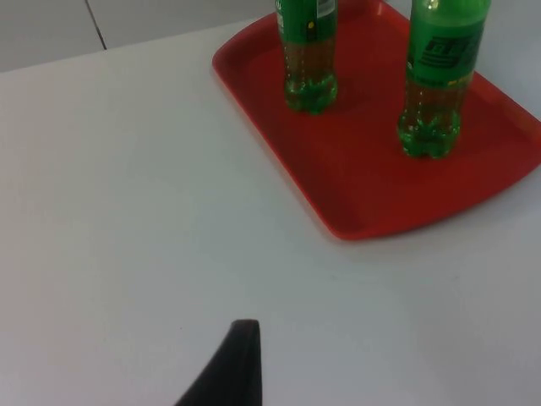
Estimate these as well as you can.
Find the tray and give the pixel. Answer: column 355, row 220
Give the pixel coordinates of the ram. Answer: No ram in view.
What's the distance to point column 420, row 378 from the camera position? Answer: 39.5cm.
